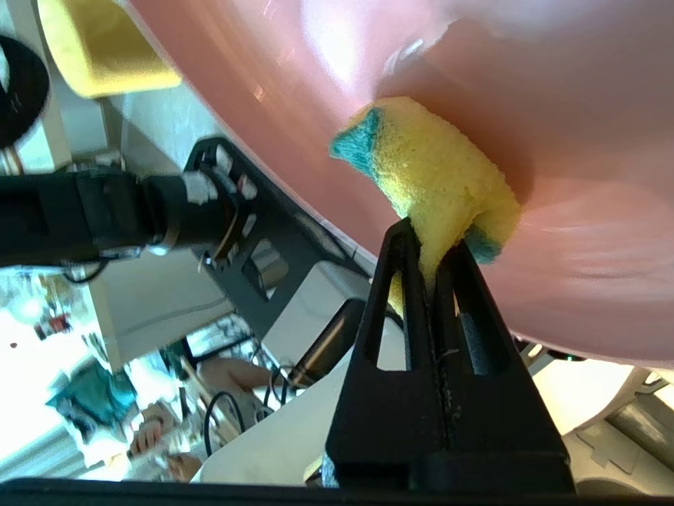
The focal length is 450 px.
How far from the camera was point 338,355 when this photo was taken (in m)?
0.484

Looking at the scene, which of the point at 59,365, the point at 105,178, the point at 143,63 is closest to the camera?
the point at 105,178

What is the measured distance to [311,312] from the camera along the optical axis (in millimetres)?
482

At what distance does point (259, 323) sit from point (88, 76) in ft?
5.968

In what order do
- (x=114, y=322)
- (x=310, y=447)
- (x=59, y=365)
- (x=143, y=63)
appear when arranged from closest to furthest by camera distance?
(x=310, y=447), (x=114, y=322), (x=143, y=63), (x=59, y=365)

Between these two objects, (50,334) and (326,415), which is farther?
(50,334)

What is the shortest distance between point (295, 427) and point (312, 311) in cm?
18.7

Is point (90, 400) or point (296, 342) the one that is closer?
point (296, 342)

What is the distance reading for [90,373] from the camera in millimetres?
4249

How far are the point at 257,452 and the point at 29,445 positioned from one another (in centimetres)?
540.6

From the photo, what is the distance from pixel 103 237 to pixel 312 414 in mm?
251

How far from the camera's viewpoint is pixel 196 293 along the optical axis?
1774 millimetres

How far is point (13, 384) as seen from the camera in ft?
13.187

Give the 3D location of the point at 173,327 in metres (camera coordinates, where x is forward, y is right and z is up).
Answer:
(1.682, -0.583, -0.268)

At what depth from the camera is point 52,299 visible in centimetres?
158.1

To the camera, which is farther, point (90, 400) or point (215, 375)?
point (90, 400)

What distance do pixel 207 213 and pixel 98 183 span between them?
0.109 metres

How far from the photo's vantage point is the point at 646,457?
112.9 centimetres

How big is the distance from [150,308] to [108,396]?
3160 mm

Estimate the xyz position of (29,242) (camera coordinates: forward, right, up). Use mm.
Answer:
(383, -244, 9)

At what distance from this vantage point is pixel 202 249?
1.773ft

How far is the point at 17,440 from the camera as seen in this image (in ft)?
14.424

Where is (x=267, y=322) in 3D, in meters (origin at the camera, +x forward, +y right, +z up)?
(0.527, -0.078, -0.080)
